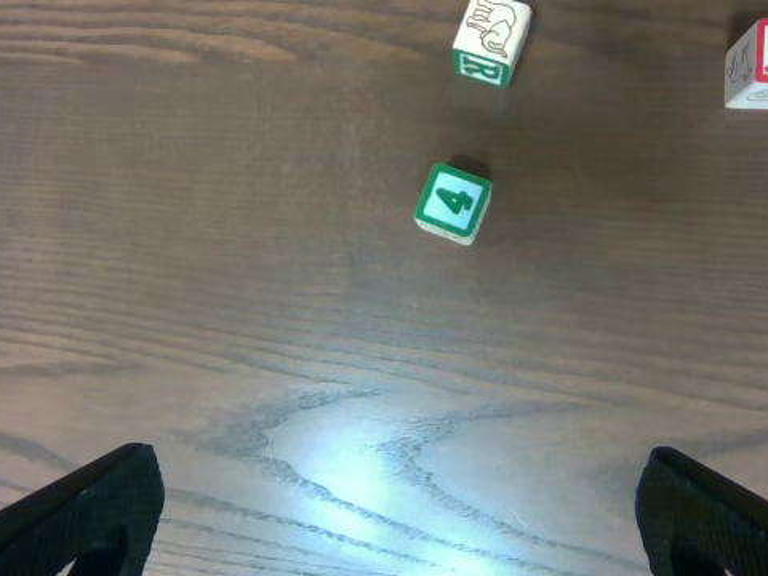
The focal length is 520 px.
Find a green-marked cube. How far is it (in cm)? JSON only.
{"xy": [456, 194], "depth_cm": 24.8}
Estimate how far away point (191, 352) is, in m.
0.298
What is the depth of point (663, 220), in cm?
26.2
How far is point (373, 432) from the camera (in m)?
0.280
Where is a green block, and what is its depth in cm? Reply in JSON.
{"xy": [474, 66], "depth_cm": 26.3}
